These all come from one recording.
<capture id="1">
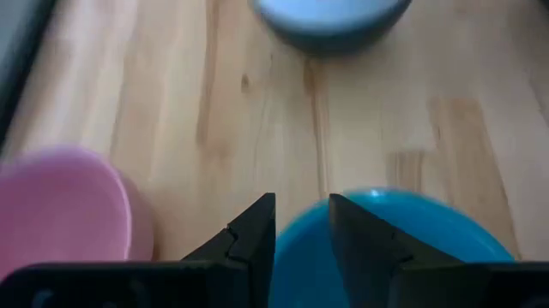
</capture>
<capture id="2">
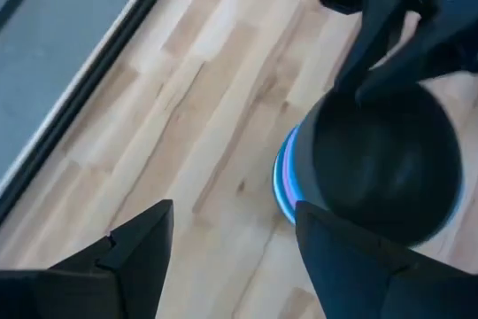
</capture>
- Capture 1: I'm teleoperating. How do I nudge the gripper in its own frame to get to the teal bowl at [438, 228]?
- 0.097m right / 0.053m down / 0.061m forward
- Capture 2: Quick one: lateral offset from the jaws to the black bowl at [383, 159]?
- 0.157m right
